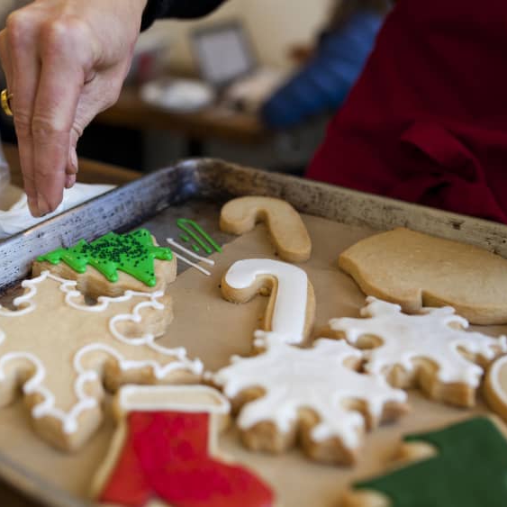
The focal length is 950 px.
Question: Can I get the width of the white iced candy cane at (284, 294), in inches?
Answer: Approximately 2.2 inches

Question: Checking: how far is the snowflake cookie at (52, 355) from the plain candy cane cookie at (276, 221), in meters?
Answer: Approximately 0.200 meters

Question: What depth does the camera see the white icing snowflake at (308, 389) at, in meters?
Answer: Approximately 0.452 meters

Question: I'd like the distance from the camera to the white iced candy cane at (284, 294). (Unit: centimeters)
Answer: Approximately 53.3 centimeters

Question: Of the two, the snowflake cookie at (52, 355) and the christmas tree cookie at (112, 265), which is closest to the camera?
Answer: The snowflake cookie

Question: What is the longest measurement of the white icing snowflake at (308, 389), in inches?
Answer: Approximately 3.6 inches

